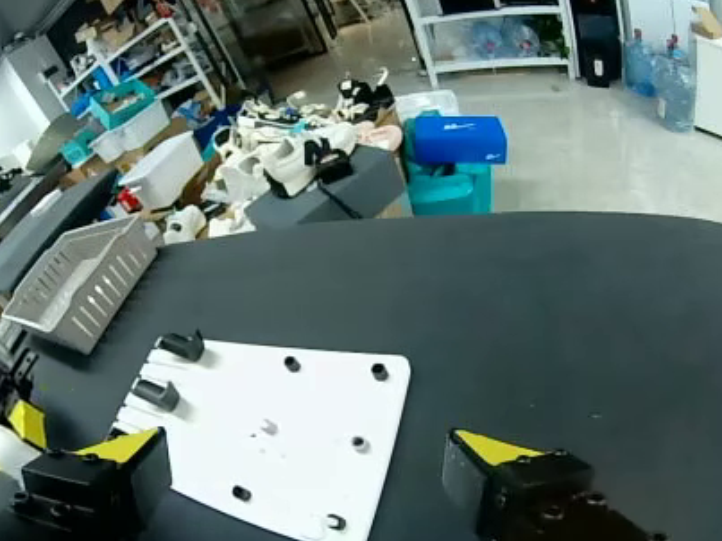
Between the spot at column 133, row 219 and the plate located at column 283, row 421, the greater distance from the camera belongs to the spot at column 133, row 219.
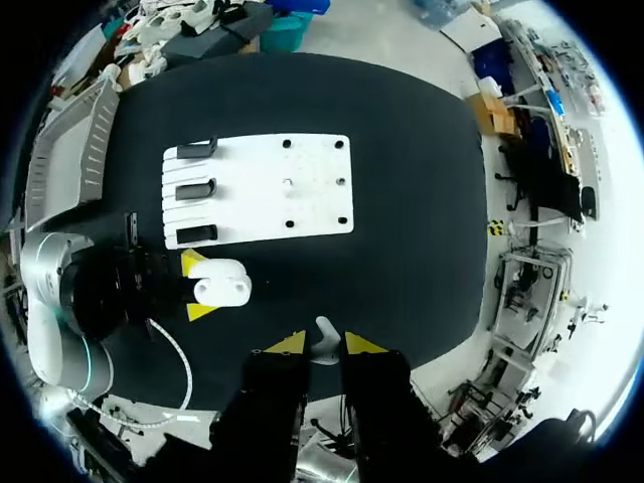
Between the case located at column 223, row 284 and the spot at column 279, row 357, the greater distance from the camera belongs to the case located at column 223, row 284.
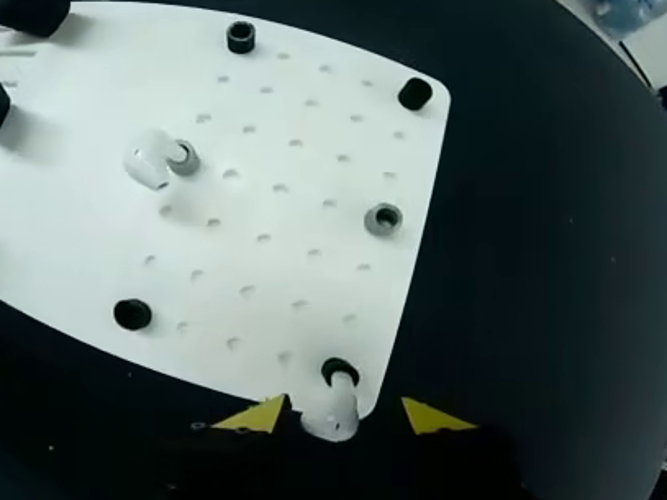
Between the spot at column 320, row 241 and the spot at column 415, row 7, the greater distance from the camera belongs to the spot at column 415, row 7.
